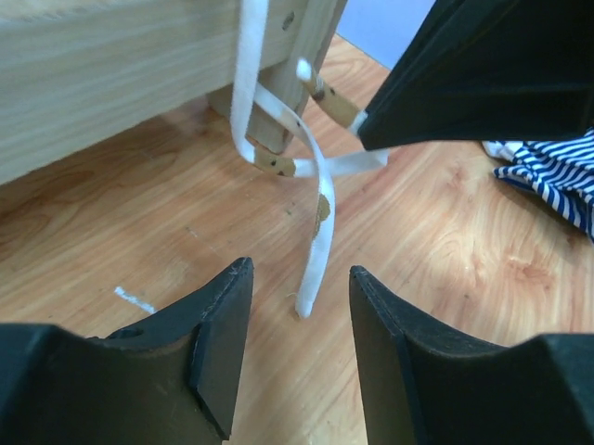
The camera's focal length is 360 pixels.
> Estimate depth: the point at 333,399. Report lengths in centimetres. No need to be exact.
About 18 cm.
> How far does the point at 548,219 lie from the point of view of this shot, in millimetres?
About 343 mm.
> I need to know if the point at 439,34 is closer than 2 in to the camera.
Nope.
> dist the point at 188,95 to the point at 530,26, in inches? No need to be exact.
About 5 in.
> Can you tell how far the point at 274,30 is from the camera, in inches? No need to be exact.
About 7 in.
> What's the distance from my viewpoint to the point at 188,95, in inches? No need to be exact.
About 6 in.
